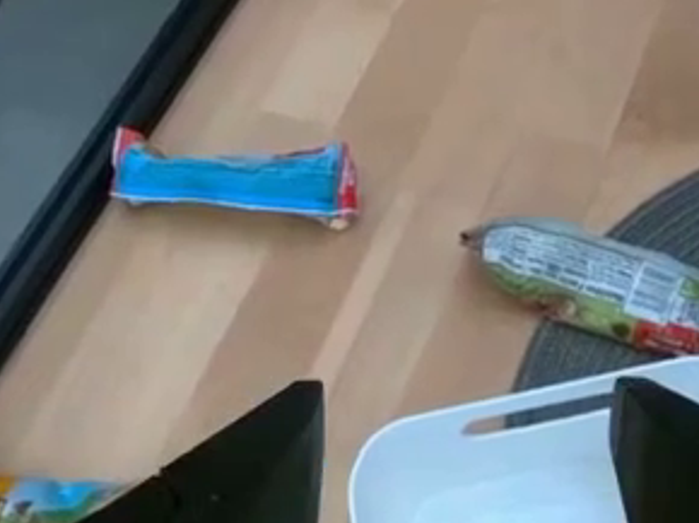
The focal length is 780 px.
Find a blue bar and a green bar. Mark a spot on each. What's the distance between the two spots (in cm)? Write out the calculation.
Blue bar: at (237, 179), depth: about 38.9 cm
Green bar: at (608, 288), depth: about 34.0 cm
Gap in the image plane: about 17.8 cm
Depth gap = 38.9 - 34.0 = 4.9 cm
Distance = sqrt(gap in the image plane^2 + depth gap^2) = sqrt(17.8^2 + 4.9^2) = 18.5 cm
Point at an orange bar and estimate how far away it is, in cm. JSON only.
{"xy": [1, 504], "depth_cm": 33.2}
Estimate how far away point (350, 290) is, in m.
0.379
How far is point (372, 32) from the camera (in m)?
0.458
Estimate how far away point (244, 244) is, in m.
0.399
